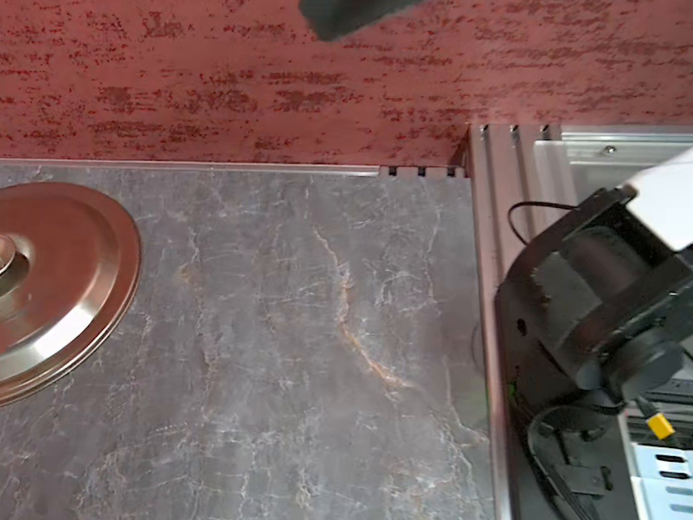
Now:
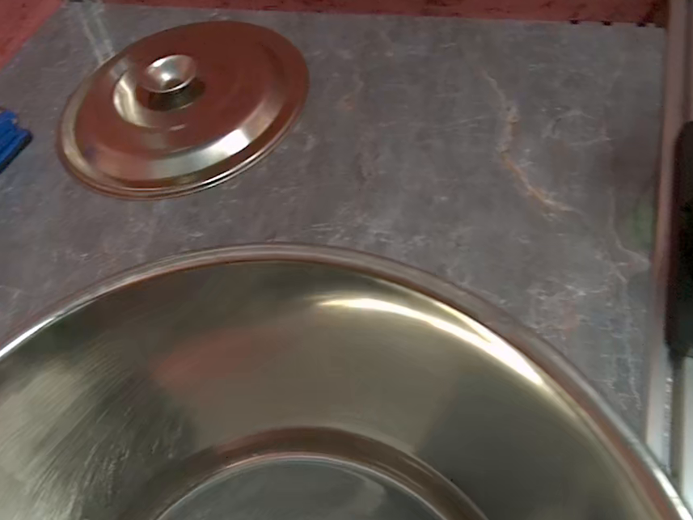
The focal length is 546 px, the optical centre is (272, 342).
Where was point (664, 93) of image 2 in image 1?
[478, 247]
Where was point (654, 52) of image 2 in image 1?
[464, 204]
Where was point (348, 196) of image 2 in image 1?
[191, 389]
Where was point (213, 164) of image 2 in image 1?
[41, 362]
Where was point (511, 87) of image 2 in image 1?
[342, 248]
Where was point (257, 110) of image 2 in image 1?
[88, 292]
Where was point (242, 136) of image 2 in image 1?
[73, 324]
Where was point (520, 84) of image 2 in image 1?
[350, 244]
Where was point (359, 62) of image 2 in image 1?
[193, 225]
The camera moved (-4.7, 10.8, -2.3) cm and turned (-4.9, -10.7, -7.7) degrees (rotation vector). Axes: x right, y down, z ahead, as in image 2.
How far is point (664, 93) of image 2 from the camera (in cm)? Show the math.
In image 1: (478, 247)
Lens distortion: small, but non-square pixels can throw off triangulation
Estimated depth ≈ 45.4 cm
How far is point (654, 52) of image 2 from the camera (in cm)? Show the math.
In image 1: (464, 204)
Lens distortion: small, but non-square pixels can throw off triangulation
Estimated depth ≈ 48.3 cm
